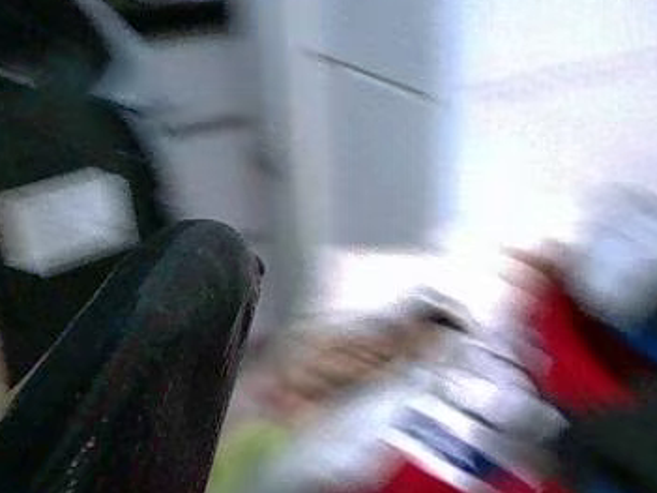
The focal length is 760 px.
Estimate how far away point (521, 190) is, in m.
0.44
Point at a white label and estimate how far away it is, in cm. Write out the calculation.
Pixel: (60, 222)
Edges: (52, 179), (78, 265)
Span in pixels = √((78 - 52)² + (265 - 179)²) = 90 px
Physical span ≈ 6.0 cm
Distance from the camera = focal length × physical span / span in pixels = 760 × 6.0 / 90 = 50.7 cm
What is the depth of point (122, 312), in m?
0.07
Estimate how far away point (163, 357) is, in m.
0.07
